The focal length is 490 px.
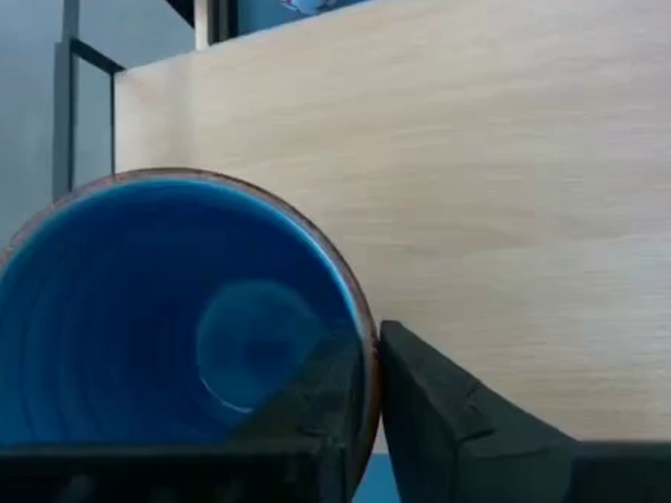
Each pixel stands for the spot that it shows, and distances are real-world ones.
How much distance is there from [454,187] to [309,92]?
8.1 centimetres

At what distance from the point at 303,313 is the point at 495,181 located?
0.096 metres

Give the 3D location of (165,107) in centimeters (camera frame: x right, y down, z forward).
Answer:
(-8.7, -7.4, 24.7)

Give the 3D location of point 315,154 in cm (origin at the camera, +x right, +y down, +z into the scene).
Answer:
(-0.9, -4.3, 21.7)

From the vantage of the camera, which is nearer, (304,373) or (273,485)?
(273,485)

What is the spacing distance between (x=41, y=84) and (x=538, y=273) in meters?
1.952

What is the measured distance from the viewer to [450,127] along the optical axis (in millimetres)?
200

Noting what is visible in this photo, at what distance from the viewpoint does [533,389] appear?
0.583ft

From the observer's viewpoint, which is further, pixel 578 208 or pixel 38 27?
pixel 38 27

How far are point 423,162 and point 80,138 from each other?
1.674 metres

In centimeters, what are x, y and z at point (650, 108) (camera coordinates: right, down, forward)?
(11.4, -5.2, 17.7)

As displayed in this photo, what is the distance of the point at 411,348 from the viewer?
0.296 feet

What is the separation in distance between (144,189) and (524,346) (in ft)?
0.470

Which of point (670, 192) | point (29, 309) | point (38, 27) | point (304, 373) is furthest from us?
point (38, 27)

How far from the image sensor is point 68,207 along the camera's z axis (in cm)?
10.6

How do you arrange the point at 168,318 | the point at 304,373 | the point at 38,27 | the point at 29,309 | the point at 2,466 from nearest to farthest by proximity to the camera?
the point at 2,466, the point at 304,373, the point at 29,309, the point at 168,318, the point at 38,27

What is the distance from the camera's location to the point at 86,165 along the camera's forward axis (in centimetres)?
155.7

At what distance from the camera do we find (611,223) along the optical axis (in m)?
0.177

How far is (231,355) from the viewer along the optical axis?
153mm

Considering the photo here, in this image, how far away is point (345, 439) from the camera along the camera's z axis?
61mm

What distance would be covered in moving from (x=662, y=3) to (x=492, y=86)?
6.5cm

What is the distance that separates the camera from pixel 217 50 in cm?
24.2

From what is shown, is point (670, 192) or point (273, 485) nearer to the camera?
point (273, 485)
